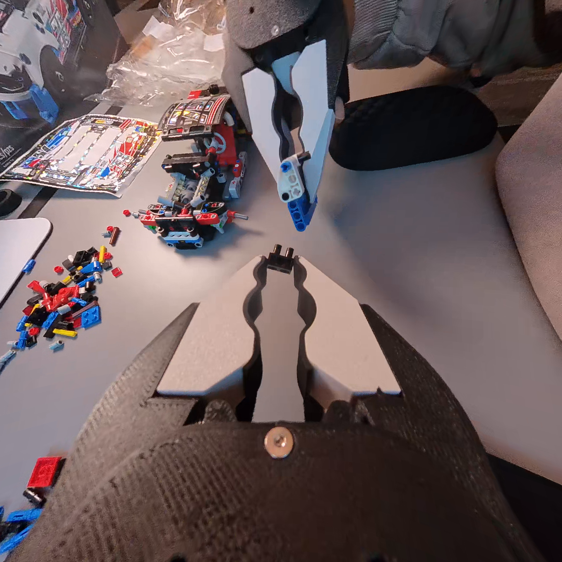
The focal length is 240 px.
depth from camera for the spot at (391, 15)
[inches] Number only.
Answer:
7.7
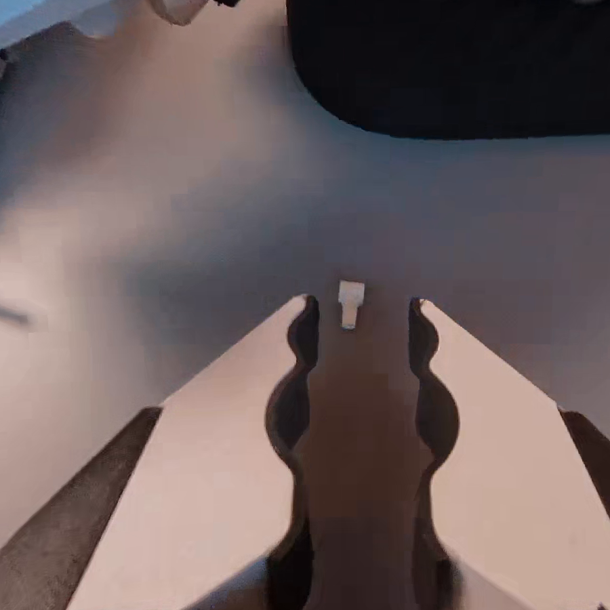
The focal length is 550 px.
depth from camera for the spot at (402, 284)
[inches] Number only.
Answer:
7.4
